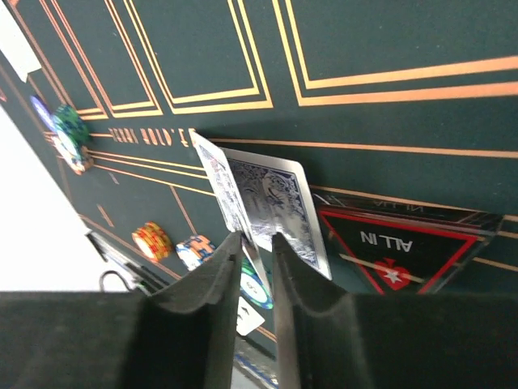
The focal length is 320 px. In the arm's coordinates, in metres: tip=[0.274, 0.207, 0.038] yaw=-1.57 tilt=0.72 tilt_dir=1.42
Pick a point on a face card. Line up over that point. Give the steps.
Face card: at (272, 184)
Going straight down, the gripper lands at: (277, 220)
Error right in the picture ≈ -0.004 m
Error up in the picture ≈ 0.022 m
Picture right, in the arm's axes = (cos(yaw), sin(yaw)) = (cos(-1.57), sin(-1.57)) = (0.001, -1.000)
Picture up, in the arm's axes = (-sin(yaw), cos(yaw)) = (1.000, 0.001)
Move = error right · picture right + error up · picture up = -0.004 · (0.001, -1.000) + 0.022 · (1.000, 0.001) = (0.022, 0.004) m
Goal = tip + move = (0.274, 0.207) + (0.022, 0.004) = (0.296, 0.211) m
Length of the move = √(0.022² + 0.004²) = 0.022 m
Already lined up (within 0.02 m)? 0.022 ≥ 0.02, so no
